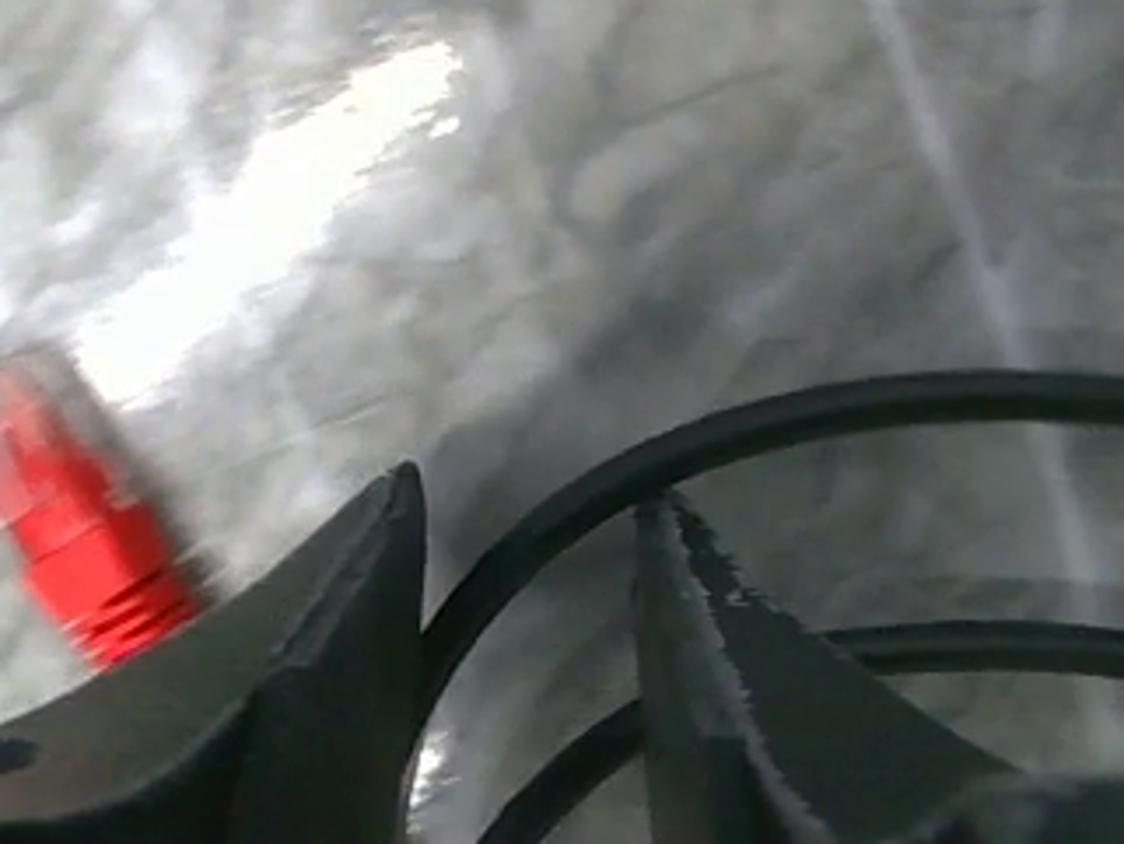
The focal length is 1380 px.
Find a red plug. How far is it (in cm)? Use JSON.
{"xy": [103, 569], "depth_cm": 15.1}
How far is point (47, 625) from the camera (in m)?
0.164
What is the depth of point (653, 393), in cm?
15.1
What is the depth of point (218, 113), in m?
0.150
